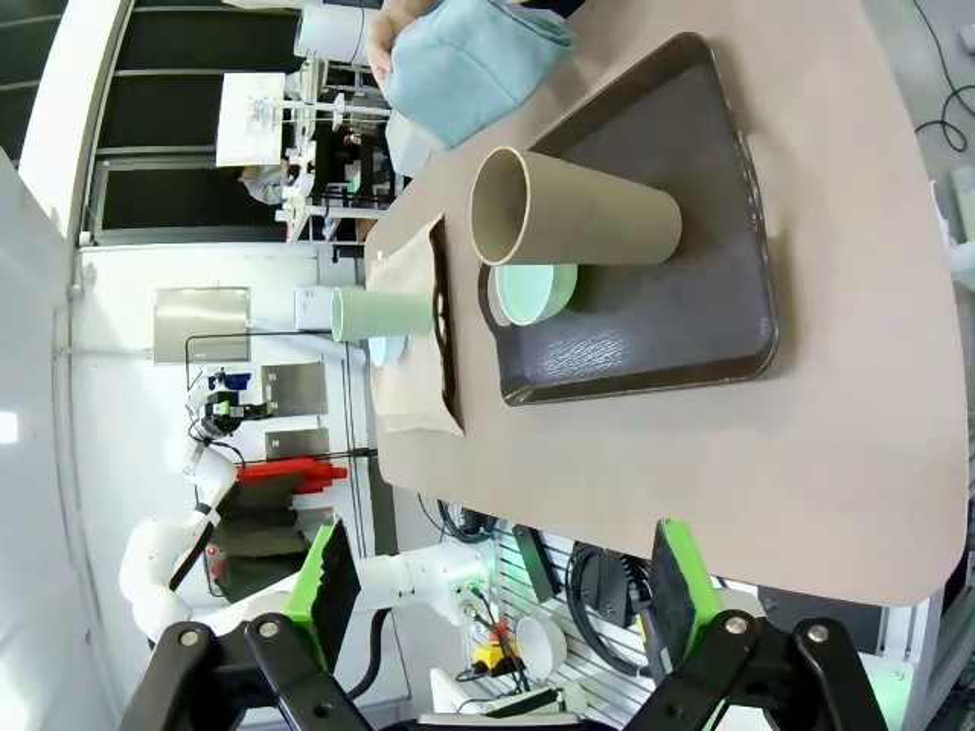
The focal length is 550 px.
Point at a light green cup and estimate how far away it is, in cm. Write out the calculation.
Location: (363, 312)
Endpoints: (381, 293), (381, 335)
Apparent span = 335 - 293 = 42 px
Real span ≈ 6.9 cm
Distance from the camera = focal length × real span / apparent span = 550 × 6.9 / 42 = 90.4 cm
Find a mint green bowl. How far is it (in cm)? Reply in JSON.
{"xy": [533, 290], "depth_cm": 54.8}
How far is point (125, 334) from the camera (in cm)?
347.8
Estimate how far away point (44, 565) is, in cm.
236.7
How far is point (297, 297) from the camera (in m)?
4.136
